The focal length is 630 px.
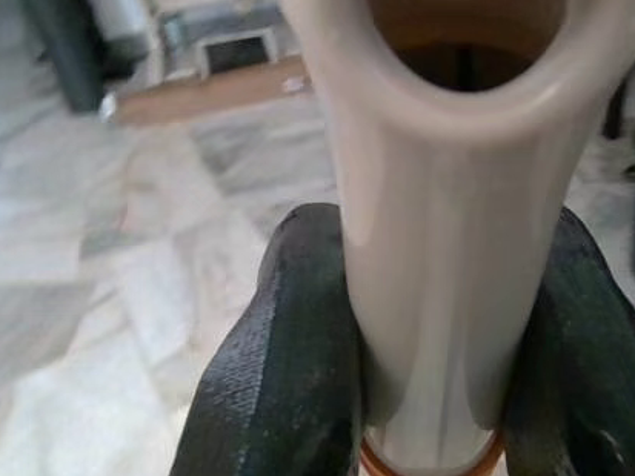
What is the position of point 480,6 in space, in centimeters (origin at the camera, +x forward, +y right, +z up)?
(6.1, 1.6, 2.4)

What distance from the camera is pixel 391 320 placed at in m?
0.066

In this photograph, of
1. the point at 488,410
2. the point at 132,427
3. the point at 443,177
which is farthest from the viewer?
the point at 132,427

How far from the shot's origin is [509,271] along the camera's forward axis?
0.194 feet

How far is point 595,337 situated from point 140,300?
1231mm

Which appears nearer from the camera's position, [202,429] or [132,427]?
[202,429]

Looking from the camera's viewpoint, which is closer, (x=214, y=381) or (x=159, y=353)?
(x=214, y=381)

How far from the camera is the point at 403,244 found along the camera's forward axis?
0.058 meters

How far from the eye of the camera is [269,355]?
6.5 cm

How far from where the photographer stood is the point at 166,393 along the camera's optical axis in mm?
1058

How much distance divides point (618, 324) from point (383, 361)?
0.026m

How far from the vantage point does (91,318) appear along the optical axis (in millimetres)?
1222

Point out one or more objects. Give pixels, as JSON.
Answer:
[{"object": "cream brush handle", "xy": [451, 135]}]

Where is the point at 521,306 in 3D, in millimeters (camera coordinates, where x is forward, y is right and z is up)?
(65, 21, -7)

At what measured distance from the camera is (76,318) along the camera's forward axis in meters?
1.224

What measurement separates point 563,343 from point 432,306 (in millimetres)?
16

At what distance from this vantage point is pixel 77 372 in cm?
112.4
